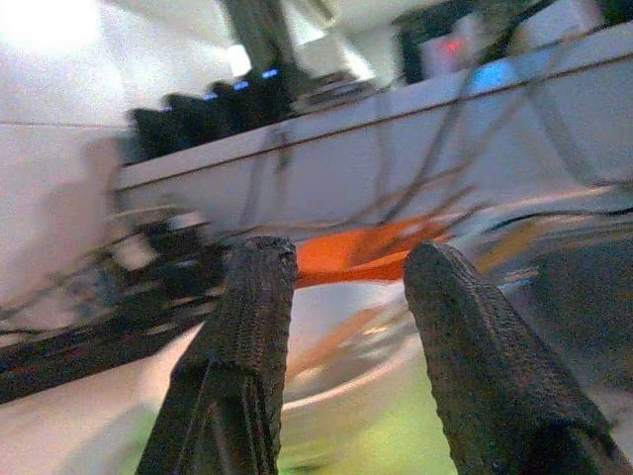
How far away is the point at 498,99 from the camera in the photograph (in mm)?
533

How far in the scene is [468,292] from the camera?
7.4 centimetres

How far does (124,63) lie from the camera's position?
0.82 metres

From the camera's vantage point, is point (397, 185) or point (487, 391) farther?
point (397, 185)

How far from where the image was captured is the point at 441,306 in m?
0.08

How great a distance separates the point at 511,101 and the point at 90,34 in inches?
30.13

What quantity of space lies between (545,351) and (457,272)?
2.2 cm

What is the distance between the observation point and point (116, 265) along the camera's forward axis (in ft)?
1.92

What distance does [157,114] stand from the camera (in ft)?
2.47

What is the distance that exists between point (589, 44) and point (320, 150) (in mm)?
370

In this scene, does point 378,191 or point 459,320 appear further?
point 378,191

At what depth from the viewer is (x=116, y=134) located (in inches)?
30.45

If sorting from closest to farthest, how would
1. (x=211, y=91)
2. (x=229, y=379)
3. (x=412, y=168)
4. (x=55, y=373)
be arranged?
(x=229, y=379) → (x=55, y=373) → (x=412, y=168) → (x=211, y=91)

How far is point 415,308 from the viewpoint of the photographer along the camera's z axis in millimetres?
99

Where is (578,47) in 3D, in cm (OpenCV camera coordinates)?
(31.8, -23.4, 48.4)

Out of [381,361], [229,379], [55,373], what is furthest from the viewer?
[55,373]

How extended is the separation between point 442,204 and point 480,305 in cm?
53.9

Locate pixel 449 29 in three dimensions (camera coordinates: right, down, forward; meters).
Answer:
(0.187, -0.302, 0.570)

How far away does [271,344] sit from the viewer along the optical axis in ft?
0.23

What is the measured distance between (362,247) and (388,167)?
0.15 m

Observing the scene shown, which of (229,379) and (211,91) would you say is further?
(211,91)

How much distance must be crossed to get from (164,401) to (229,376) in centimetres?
1.1

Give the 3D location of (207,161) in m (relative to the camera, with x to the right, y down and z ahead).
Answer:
(-0.189, -0.128, 0.666)
